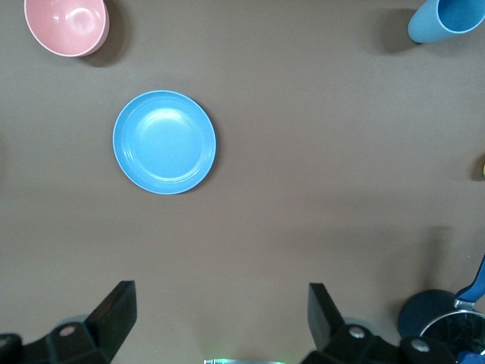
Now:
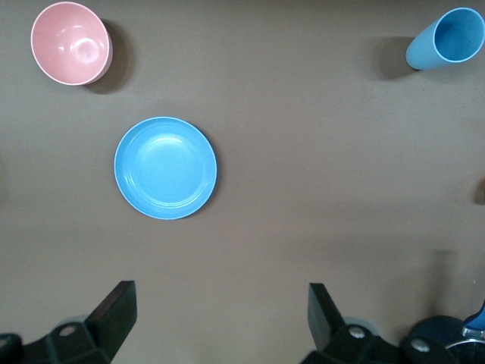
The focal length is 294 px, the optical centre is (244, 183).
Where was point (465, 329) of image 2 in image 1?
[457, 301]
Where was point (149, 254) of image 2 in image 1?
[149, 229]
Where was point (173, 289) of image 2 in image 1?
[172, 263]
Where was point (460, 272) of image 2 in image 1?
[454, 247]
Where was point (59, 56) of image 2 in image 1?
[54, 26]
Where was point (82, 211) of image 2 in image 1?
[82, 187]
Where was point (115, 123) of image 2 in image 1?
[113, 97]
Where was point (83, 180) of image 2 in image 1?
[82, 155]
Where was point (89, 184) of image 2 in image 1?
[87, 159]
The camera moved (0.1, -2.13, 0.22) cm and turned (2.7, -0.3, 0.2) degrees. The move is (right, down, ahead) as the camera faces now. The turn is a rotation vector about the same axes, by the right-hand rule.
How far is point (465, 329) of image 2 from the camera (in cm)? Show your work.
Same point in image 1: (457, 301)
Lens distortion: small
With the camera's turn undone = (457, 301) rotated by (-2.7, 0.3, -0.2) degrees = (464, 317)
Disparity in y = 317 − 329 = -12 px
Pixels from centre = 317 − 183 = 134 px
Depth = (focal length × move down − pixels from centre × move ahead) / disparity = (294 × (-2.13) − 134 × 0.22) / (-12) = (-626.22 − 29.48) / (-12) = -655.7 / (-12) = 54.6 cm
